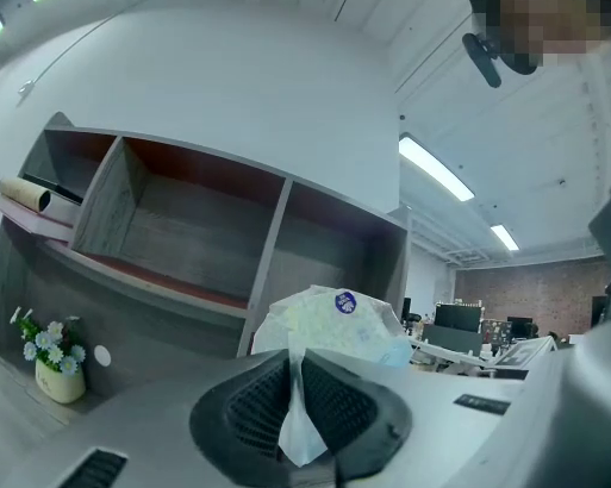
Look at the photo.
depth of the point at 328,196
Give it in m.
That's 0.302 metres.
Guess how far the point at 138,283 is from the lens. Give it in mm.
182 millimetres.
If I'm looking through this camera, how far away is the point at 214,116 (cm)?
40.7 centimetres.
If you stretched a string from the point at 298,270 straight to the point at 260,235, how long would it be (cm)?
Somewhere around 11.4 centimetres.
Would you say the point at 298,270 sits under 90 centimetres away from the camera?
yes
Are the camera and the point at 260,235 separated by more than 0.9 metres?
no
